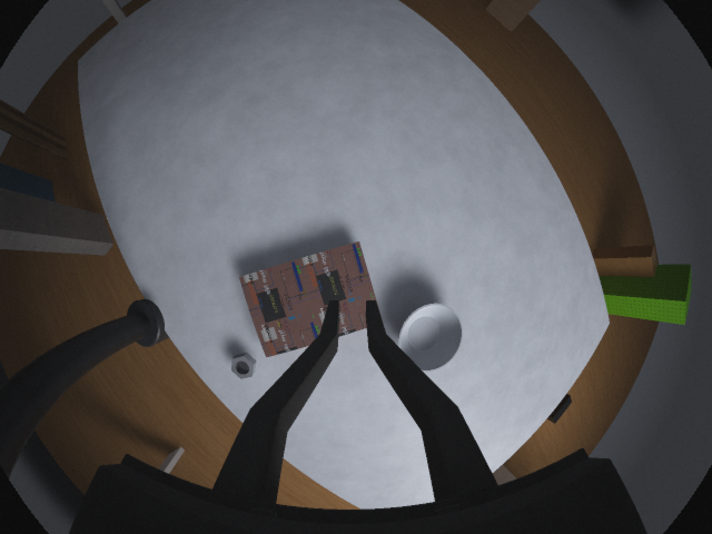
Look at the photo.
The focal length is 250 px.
The distance between the camera and the nut @ <239, 368> comes out to 38 cm.
The range from the camera to the bowl @ <432, 336> is 43 cm.
Of the two, the book @ <305, 297> and the spot at pixel <484, 87>, the one nearest the camera is the book @ <305, 297>.
The spot at pixel <638, 274> sits 116 cm from the camera.
The spot at pixel <569, 299> and the spot at pixel <157, 91> differ in depth, and the closer of them is the spot at pixel <157, 91>.
The spot at pixel <278, 69> sits 40 cm from the camera.
